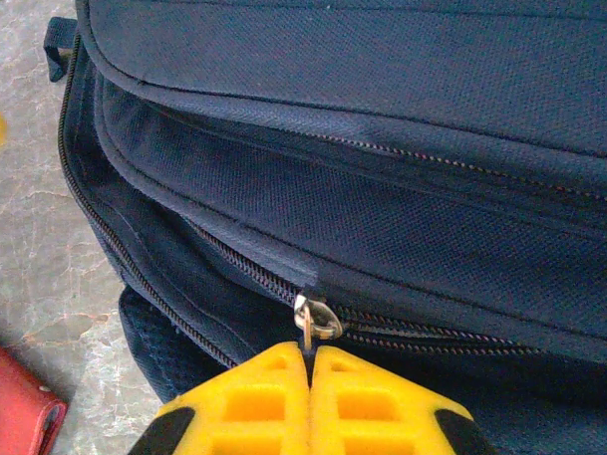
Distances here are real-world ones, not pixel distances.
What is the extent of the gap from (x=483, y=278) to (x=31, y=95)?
34.2 cm

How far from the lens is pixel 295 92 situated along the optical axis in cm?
9.5

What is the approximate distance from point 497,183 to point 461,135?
0.051 feet

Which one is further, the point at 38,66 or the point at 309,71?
the point at 38,66

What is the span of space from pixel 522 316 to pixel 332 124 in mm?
59

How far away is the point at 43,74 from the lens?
293 millimetres

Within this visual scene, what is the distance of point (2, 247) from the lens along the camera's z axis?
287 millimetres

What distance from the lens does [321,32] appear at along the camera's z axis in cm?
9.7

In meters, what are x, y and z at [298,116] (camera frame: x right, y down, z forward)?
(-0.001, -0.027, 0.094)

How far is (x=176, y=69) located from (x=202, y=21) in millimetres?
16

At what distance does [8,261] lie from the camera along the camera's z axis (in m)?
0.282

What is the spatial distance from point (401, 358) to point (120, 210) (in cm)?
11.3

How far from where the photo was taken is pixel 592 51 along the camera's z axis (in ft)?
0.239

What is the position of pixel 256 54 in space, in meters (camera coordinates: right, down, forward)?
(-0.012, -0.046, 0.103)

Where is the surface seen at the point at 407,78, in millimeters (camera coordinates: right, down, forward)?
(23, -34, 86)

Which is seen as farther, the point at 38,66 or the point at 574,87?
the point at 38,66

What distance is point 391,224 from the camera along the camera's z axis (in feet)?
0.311

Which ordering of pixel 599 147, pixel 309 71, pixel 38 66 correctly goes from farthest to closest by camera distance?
1. pixel 38 66
2. pixel 309 71
3. pixel 599 147

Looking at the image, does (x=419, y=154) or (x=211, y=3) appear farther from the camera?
(x=211, y=3)

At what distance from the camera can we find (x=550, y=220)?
8.2 cm

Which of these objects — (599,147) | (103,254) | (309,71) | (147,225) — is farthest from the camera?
(103,254)

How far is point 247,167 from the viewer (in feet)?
0.366

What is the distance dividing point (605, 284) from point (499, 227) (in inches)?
0.89
